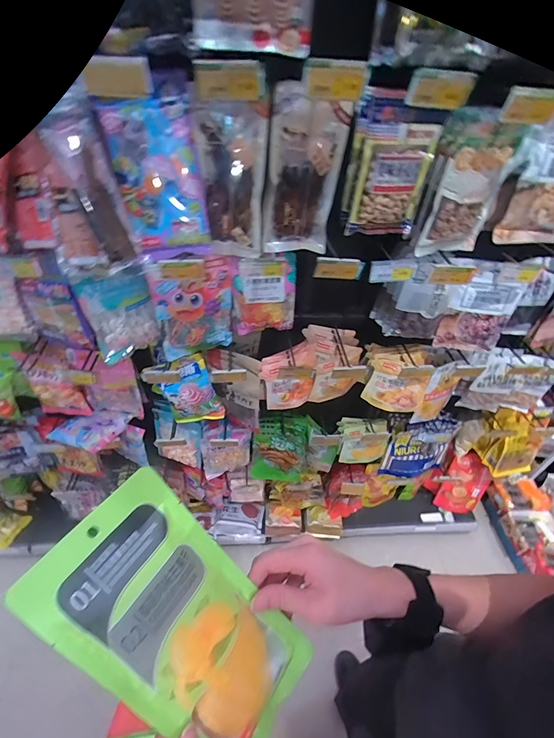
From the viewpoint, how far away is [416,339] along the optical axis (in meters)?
0.939

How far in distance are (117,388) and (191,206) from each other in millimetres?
564

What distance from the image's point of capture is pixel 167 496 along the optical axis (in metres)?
0.310

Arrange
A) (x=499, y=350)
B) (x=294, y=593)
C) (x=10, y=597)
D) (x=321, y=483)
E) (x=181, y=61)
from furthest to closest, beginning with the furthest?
1. (x=321, y=483)
2. (x=499, y=350)
3. (x=181, y=61)
4. (x=294, y=593)
5. (x=10, y=597)

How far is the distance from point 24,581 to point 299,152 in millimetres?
708

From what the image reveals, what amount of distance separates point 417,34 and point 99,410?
1102mm

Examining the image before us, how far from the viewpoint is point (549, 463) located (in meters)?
1.584

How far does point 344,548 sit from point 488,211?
1342 mm

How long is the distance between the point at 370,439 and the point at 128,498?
0.909 meters

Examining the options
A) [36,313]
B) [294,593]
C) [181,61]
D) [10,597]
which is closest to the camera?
[10,597]

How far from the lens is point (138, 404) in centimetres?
104.9

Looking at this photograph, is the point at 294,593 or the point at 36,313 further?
the point at 36,313

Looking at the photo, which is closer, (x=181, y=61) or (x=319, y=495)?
(x=181, y=61)

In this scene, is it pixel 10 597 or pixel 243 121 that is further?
pixel 243 121

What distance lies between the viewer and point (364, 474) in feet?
4.656

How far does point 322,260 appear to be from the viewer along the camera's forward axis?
26.19 inches

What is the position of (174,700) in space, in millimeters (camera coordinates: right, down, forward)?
(-79, 254, 273)

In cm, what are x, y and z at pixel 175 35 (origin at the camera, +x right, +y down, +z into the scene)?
(-15.2, -49.9, 53.2)

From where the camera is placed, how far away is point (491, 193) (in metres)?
0.692

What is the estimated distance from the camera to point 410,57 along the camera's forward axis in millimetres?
532

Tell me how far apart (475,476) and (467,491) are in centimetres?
9.0

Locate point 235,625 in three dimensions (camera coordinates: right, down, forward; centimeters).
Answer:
(-3.6, 22.3, 30.9)

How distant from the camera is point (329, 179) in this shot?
0.694 metres
